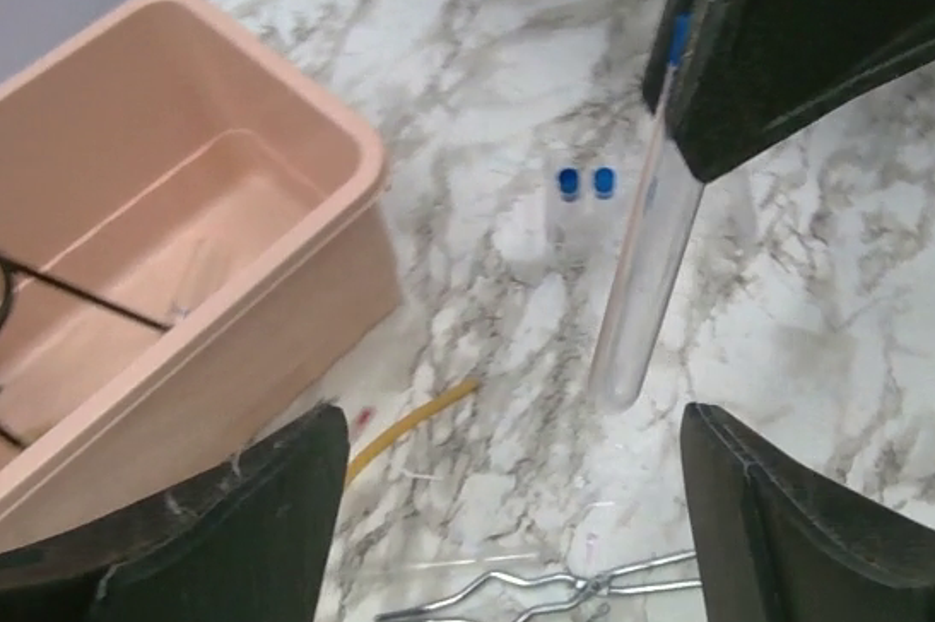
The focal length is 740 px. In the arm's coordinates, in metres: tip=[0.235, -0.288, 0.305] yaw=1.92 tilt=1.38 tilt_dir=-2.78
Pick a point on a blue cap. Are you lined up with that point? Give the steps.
Blue cap: at (604, 178)
Spot straight below the gripper: (573, 618)
Gap right in the image ≈ 0.025 m
Gap up in the image ≈ 0.224 m
Image right, in the arm's axes = (cos(yaw), sin(yaw)) = (cos(1.92), sin(1.92)) = (-0.342, 0.940)
Image up, in the arm's axes = (-sin(yaw), cos(yaw)) = (-0.940, -0.342)
Move = gap right · image right + gap up · image up = 0.025 · (-0.342, 0.940) + 0.224 · (-0.940, -0.342) = (-0.219, -0.053) m
Target = tip + move = (0.235, -0.288) + (-0.219, -0.053) = (0.016, -0.341) m
Distance to move = √((-0.219)² + (-0.053)²) = 0.225 m
Lined up (within 0.02 m)? 0.225 ≥ 0.02, so no
